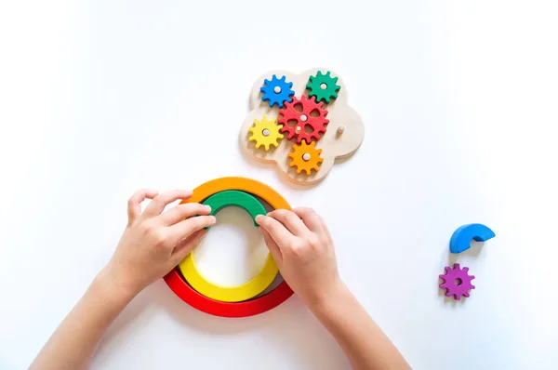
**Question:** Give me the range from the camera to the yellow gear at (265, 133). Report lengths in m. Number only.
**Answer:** 0.539

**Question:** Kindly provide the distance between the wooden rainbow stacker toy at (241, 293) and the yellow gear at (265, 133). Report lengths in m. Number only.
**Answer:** 0.179

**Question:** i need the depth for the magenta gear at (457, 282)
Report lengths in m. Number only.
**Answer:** 0.564

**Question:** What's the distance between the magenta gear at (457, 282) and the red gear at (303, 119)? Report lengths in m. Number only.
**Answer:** 0.262

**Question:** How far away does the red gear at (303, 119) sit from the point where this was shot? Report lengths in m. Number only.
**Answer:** 0.540

